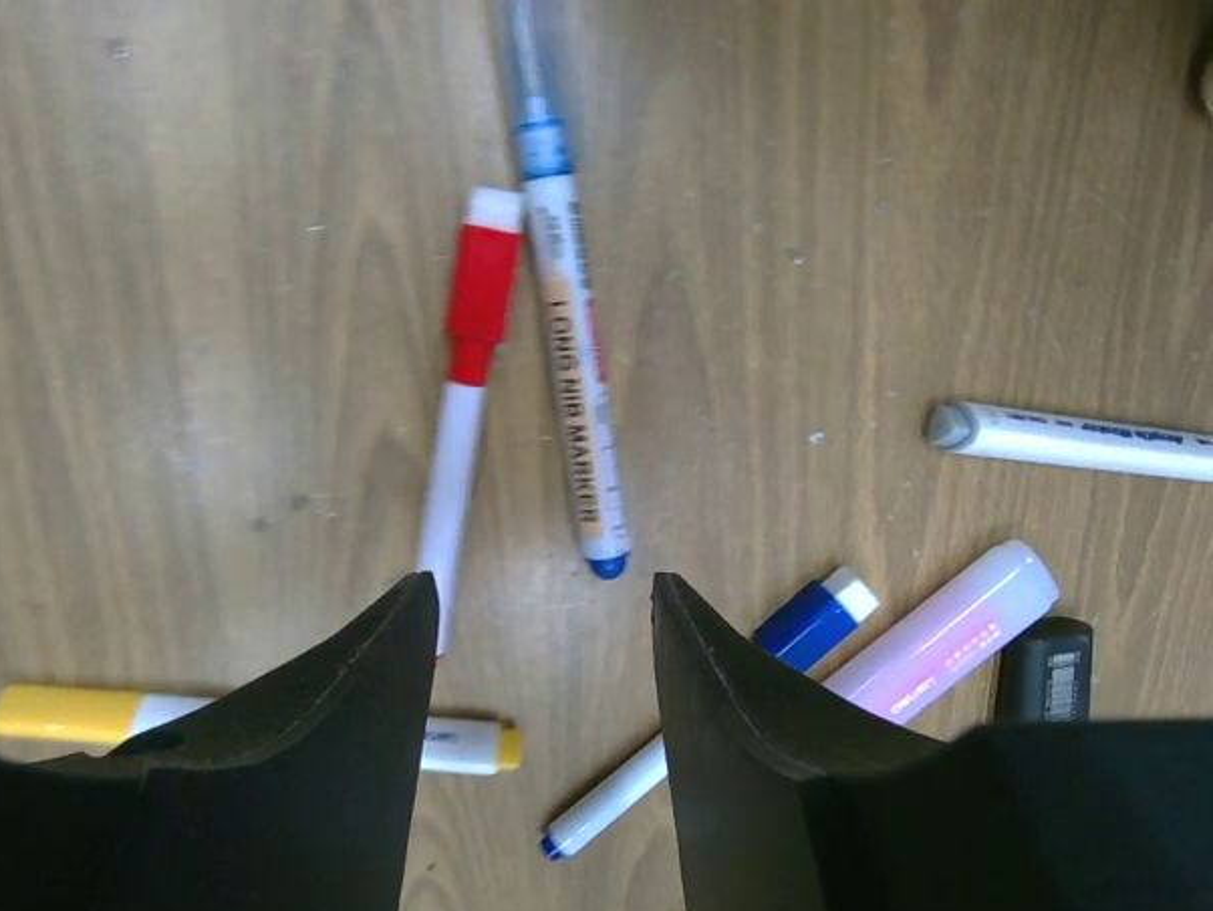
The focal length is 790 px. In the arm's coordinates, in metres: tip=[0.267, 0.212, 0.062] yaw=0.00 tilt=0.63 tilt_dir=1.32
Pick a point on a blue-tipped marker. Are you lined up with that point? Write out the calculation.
Blue-tipped marker: at (569, 363)
Where the gripper would land if lowered vertically: (514, 519)
Gap right in the image: about 0.012 m
Gap up in the image: about 0.038 m
Image right, in the arm's axes = (cos(yaw), sin(yaw)) = (cos(0.00), sin(0.00)) = (1.000, 0.000)
Image up, in the arm's axes = (-sin(yaw), cos(yaw)) = (0.000, 1.000)
Move = gap right * image right + gap up * image up = 0.012 * (1.000, 0.000) + 0.038 * (0.000, 1.000) = (0.012, 0.038) m
New position = tip + move = (0.267, 0.212) + (0.012, 0.038) = (0.279, 0.250) m
Length of the move = sqrt(0.012^2 + 0.038^2) = 0.040 m
Lined up (within 0.02 m)? 0.040 >= 0.02, so no
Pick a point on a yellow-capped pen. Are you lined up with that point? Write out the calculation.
Yellow-capped pen: at (65, 714)
Where the gripper would land if lowered vertically: (514, 519)
Gap right in the image: about -0.107 m
Gap up in the image: about -0.040 m
Image right, in the arm's axes = (cos(yaw), sin(yaw)) = (cos(0.00), sin(0.00)) = (1.000, 0.000)
Image up, in the arm's axes = (-sin(yaw), cos(yaw)) = (0.000, 1.000)
Move = gap right * image right + gap up * image up = -0.107 * (1.000, 0.000) + (-0.040) * (0.000, 1.000) = (-0.107, -0.040) m
New position = tip + move = (0.267, 0.212) + (-0.107, -0.040) = (0.160, 0.172) m
Length of the move = sqrt((-0.107)^2 + (-0.040)^2) = 0.114 m
Lined up (within 0.02 m)? 0.114 >= 0.02, so no
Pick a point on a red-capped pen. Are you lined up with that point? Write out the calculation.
Red-capped pen: at (464, 404)
Where the gripper would land if lowered vertically: (514, 519)
Gap right in the image: about -0.011 m
Gap up in the image: about 0.030 m
Image right, in the arm's axes = (cos(yaw), sin(yaw)) = (cos(0.00), sin(0.00)) = (1.000, 0.000)
Image up, in the arm's axes = (-sin(yaw), cos(yaw)) = (0.000, 1.000)
Move = gap right * image right + gap up * image up = -0.011 * (1.000, 0.000) + 0.030 * (0.000, 1.000) = (-0.011, 0.030) m
New position = tip + move = (0.267, 0.212) + (-0.011, 0.030) = (0.256, 0.242) m
Length of the move = sqrt((-0.011)^2 + 0.030^2) = 0.032 m
Lined up (within 0.02 m)? 0.032 >= 0.02, so no
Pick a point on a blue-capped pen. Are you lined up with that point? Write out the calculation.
Blue-capped pen: at (800, 627)
Where the gripper would land if lowered vertically: (514, 519)
Gap right in the image: about 0.073 m
Gap up in the image: about -0.032 m
Image right, in the arm's axes = (cos(yaw), sin(yaw)) = (cos(0.00), sin(0.00)) = (1.000, 0.000)
Image up, in the arm's axes = (-sin(yaw), cos(yaw)) = (0.000, 1.000)
Move = gap right * image right + gap up * image up = 0.073 * (1.000, 0.000) + (-0.032) * (0.000, 1.000) = (0.073, -0.032) m
New position = tip + move = (0.267, 0.212) + (0.073, -0.032) = (0.340, 0.180) m
Length of the move = sqrt(0.073^2 + (-0.032)^2) = 0.080 m
Lined up (within 0.02 m)? 0.080 >= 0.02, so no
